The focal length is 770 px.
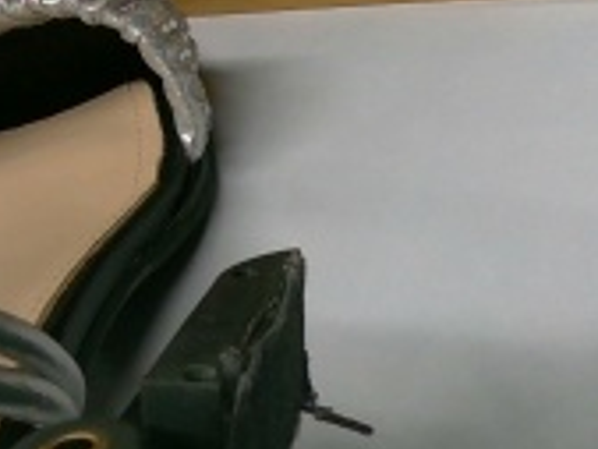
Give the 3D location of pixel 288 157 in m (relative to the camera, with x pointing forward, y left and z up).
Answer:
(0.189, 0.002, 0.016)

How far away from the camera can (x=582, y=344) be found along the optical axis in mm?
126

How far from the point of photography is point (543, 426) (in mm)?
120

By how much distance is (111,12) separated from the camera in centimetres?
17.4

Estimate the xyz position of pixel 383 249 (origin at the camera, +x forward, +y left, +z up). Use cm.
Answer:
(15.8, -1.8, -0.5)

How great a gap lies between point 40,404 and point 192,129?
0.338 feet

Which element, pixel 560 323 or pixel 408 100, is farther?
pixel 408 100

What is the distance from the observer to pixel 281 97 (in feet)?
0.674

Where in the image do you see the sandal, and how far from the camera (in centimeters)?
[12, 189], 19.2 centimeters

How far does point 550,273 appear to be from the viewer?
0.453 ft

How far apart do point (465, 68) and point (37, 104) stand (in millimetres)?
114

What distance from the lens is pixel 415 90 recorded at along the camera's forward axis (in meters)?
0.188

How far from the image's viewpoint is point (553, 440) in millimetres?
117

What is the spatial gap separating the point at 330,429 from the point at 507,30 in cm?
11.2

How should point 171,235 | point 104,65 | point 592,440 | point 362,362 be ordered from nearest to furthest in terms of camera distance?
point 592,440
point 362,362
point 171,235
point 104,65

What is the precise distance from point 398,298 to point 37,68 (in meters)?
0.127

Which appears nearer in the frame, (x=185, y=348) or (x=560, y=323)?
(x=185, y=348)

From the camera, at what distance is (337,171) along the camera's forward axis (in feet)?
0.585
